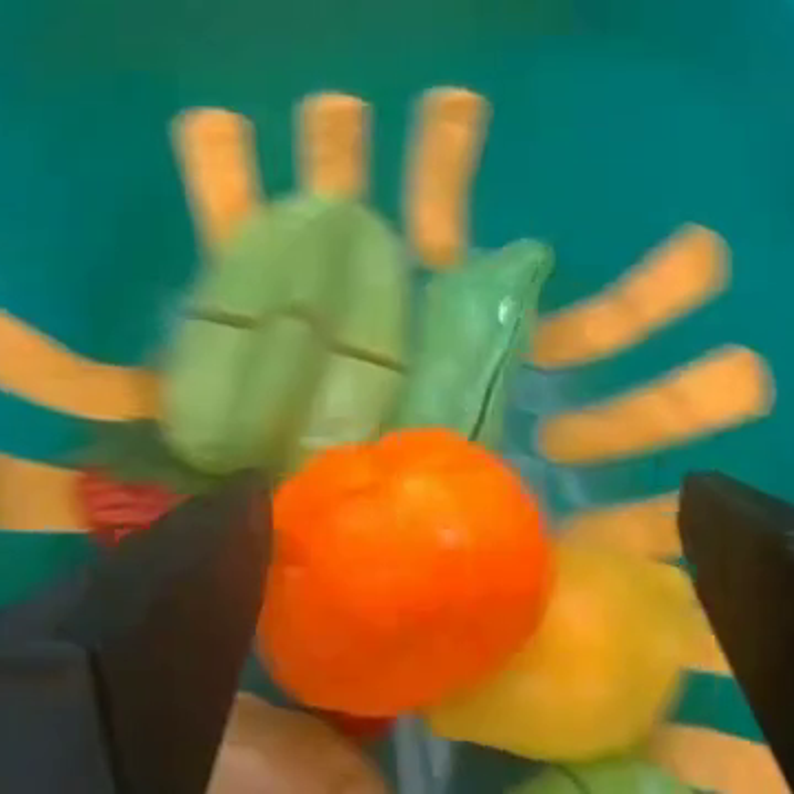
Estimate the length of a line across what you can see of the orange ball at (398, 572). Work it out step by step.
Actual size ~ 4.3 cm
Edge pixels: (367, 444), (431, 703)
Size in pixels = sqrt((431 - 367)**2 + (703 - 444)**2) = 267 px
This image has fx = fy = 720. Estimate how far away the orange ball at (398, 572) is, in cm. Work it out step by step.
Distance from the camera = focal length * actual size / size in pixels = 720 * 4.3 / 267 = 11.6 cm
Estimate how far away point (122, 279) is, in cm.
16.0
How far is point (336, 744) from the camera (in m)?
0.148
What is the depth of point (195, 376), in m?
0.153
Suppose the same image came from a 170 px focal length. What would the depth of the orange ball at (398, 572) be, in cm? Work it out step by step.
Distance from the camera = focal length * actual size / size in pixels = 170 * 4.3 / 267 = 2.7 cm
